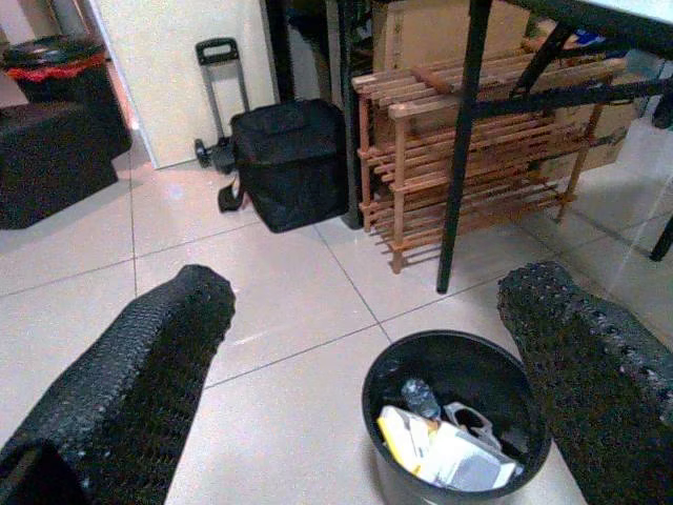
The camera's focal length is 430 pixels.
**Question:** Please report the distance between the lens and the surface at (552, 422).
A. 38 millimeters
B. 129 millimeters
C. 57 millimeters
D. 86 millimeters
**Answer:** D

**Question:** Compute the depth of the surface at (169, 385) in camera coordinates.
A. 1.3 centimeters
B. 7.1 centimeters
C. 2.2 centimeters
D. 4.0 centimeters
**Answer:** B

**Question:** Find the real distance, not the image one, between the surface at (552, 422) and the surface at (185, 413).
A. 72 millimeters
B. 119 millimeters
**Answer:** A

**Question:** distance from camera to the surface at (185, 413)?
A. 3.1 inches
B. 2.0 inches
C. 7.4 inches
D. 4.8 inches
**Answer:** A

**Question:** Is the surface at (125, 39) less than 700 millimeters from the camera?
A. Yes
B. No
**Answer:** B

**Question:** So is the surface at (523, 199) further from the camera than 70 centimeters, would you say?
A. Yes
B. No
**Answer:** A

